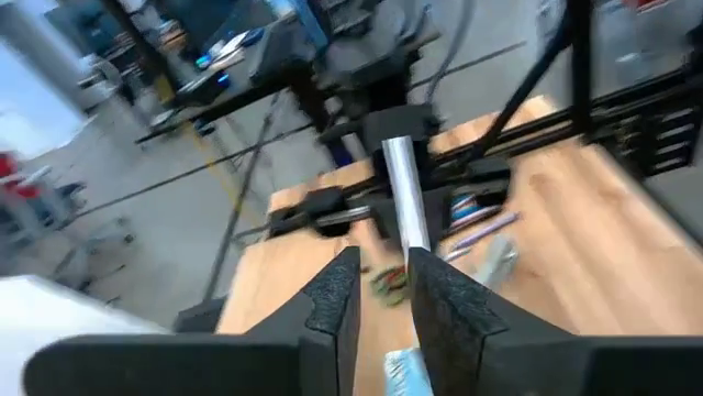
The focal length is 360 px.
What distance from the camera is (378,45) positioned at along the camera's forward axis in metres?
0.309

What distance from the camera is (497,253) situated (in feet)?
1.913

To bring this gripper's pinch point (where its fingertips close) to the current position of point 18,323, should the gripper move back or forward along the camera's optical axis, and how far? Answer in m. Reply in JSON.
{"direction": "forward", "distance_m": 0.138}

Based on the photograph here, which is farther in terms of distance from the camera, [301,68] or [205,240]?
[205,240]

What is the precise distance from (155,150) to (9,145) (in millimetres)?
1715

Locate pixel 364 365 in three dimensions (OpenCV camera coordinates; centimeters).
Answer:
(1.6, 26.7, 57.8)

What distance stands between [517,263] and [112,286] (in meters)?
2.679

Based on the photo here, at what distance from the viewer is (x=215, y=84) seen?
0.995 meters

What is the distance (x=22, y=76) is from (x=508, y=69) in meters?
5.262

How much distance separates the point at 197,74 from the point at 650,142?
1.167 metres

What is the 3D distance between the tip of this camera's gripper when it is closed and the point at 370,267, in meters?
0.614

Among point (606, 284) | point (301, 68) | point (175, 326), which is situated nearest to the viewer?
point (606, 284)

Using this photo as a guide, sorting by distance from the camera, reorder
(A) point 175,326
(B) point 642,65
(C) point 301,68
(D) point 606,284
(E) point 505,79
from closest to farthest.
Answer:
1. (D) point 606,284
2. (C) point 301,68
3. (A) point 175,326
4. (B) point 642,65
5. (E) point 505,79

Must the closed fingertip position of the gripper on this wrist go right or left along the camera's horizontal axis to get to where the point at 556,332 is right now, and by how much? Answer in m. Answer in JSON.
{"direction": "right", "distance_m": 0.024}

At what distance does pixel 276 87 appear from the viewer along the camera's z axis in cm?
95.9

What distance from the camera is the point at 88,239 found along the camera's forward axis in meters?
2.801

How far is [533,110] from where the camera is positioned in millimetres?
835

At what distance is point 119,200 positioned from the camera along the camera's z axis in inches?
132.85

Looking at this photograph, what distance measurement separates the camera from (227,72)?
3.632 ft

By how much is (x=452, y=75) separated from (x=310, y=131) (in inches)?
45.79

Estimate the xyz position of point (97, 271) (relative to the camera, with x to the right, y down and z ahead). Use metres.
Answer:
(-1.913, 0.517, 2.618)

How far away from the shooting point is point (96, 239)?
9.128ft

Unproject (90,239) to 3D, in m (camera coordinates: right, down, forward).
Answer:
(-2.093, 0.298, 2.792)

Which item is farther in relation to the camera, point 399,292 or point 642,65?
point 642,65

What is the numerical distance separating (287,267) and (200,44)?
1.976 ft

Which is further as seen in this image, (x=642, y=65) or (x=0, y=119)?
(x=0, y=119)

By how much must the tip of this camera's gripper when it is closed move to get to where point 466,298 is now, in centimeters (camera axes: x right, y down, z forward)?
(1.2, 0.0, -3.8)
